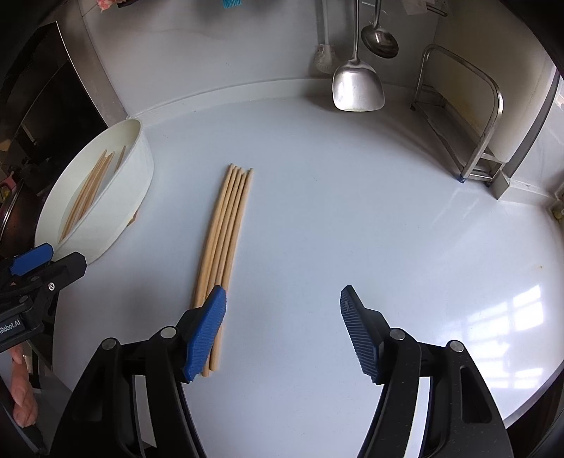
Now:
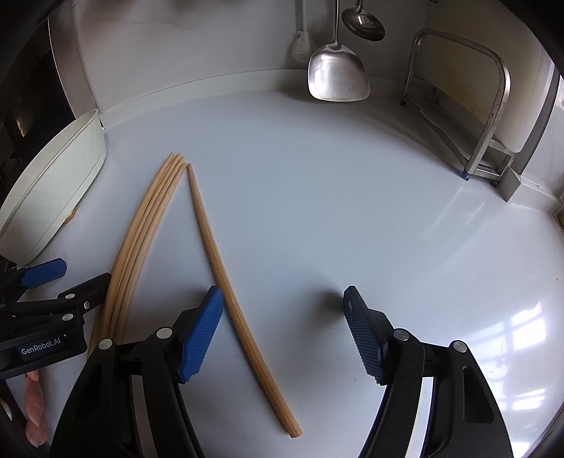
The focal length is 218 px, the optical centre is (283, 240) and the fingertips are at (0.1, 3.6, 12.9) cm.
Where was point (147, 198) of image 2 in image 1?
[221, 205]
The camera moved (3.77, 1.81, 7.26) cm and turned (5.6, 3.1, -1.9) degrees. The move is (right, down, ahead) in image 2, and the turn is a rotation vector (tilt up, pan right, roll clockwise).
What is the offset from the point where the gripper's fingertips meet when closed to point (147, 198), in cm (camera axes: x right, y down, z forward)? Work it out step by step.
Match in image 1: (221, 205)
Lens distortion: too large to triangulate
Depth: about 16.8 cm
Right of the camera: about -12.4 cm
Down from the camera: about -3.8 cm
Offset = (right, down, depth) - fingertips = (-12.4, -3.8, 16.8) - (0.1, 3.6, 12.9) = (-12.5, -7.4, 3.9) cm
Is that point where the fingertips would close? no
